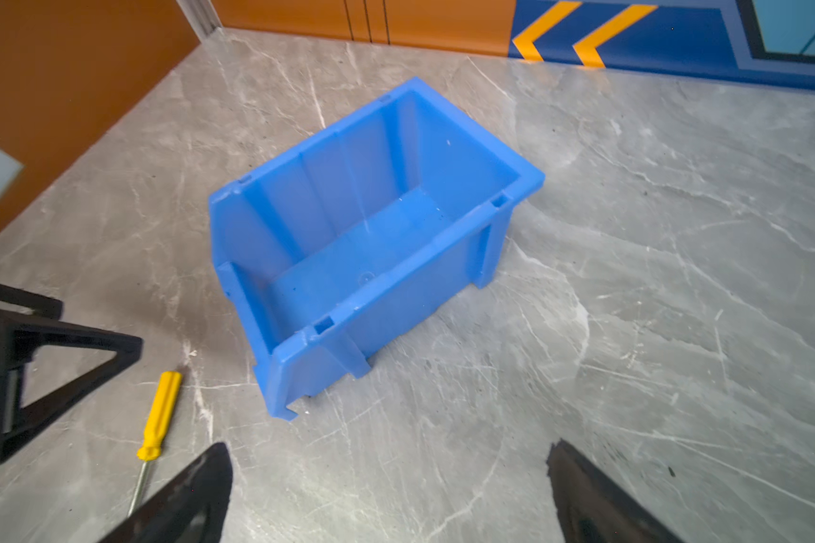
Question: What lateral offset do the fingertips have to make up to be aligned with the screwdriver?
Answer: left: 201 millimeters

Question: remaining fingertip advance to the screwdriver?
Answer: approximately 164 millimeters

